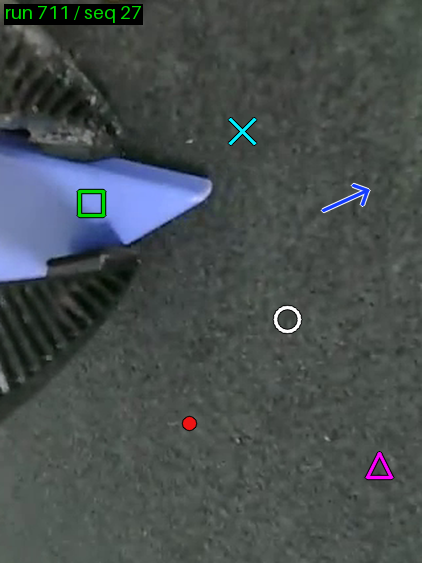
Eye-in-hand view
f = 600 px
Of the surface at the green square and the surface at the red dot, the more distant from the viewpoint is the surface at the red dot.
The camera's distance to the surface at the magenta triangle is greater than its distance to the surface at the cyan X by 3 cm.
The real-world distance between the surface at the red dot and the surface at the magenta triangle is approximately 4 cm.
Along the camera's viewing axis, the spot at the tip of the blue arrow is 11 cm out.
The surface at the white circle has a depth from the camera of 13 cm.
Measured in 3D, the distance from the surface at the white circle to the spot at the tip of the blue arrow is 3 cm.
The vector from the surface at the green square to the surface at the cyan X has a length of 3 cm.
